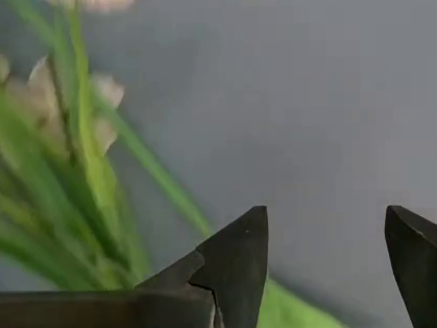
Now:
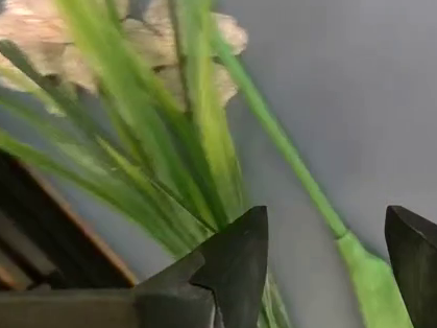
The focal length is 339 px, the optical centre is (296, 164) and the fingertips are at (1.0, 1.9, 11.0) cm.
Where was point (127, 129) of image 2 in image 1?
[11, 175]
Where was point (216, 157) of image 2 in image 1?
[101, 191]
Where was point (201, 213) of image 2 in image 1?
[90, 244]
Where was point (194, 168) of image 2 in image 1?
[80, 204]
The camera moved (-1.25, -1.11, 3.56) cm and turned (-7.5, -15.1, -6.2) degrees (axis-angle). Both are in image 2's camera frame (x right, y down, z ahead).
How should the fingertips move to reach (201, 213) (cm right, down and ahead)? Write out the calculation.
In image 1: (90, 244)
Lens distortion: small
With the camera's turn undone = (90, 244) rotated by (7.5, 15.1, 6.2) degrees = (196, 177)
Disparity in y = 177 - 213 = -36 px
Pixels from centre = 177 - 164 = 13 px
Depth = (focal length × move down - pixels from centre × move ahead) / disparity = (339 × (-1.11) - 13 × 3.56) / (-36) = (-376.29 - 46.28) / (-36) = -422.57 / (-36) = 11.7 cm
Right of the camera = (x - centre x) × depth / focal length = (201 - 296) × 11.7 / 339 = -3.3 cm
Down from the camera = (y - centre y) × depth / focal length = (213 - 164) × 11.7 / 339 = 1.7 cm
From the fingertips = (right, down, depth) - fingertips = (-3.3, 1.7, 11.7) - (1.0, 1.9, 11.0) = (-4.3, -0.2, 0.7) cm
Would closing now pinch that exact spot? maybe
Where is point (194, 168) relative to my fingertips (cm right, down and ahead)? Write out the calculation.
In image 1: (80, 204)
Lens distortion: small
With the camera's turn undone = (80, 204) rotated by (7.5, 15.1, 6.2) degrees = (190, 141)
Disparity in y = 141 - 168 = -27 px
Pixels from centre = 141 - 164 = -23 px
Depth = (focal length × move down - pixels from centre × move ahead) / disparity = (339 × (-1.11) - (-23) × 3.56) / (-27) = (-376.29 - (-81.88)) / (-27) = -294.41 / (-27) = 10.9 cm
Right of the camera = (x - centre x) × depth / focal length = (194 - 296) × 10.9 / 339 = -3.3 cm
Down from the camera = (y - centre y) × depth / focal length = (168 - 164) × 10.9 / 339 = 0.1 cm
From the fingertips = (right, down, depth) - fingertips = (-3.3, 0.1, 10.9) - (1.0, 1.9, 11.0) = (-4.3, -1.8, -0.1) cm
Would closing now pinch that exact spot? maybe
